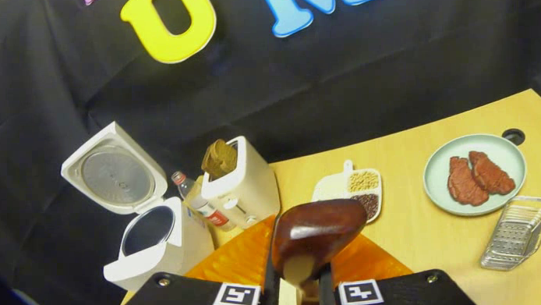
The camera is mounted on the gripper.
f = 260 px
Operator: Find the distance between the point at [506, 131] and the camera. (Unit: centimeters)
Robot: 35.8
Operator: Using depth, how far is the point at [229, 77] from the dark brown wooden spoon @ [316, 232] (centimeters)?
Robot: 67.4
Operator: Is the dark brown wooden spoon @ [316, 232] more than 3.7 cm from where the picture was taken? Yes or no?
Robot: yes
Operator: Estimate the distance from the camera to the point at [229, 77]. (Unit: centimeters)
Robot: 68.4
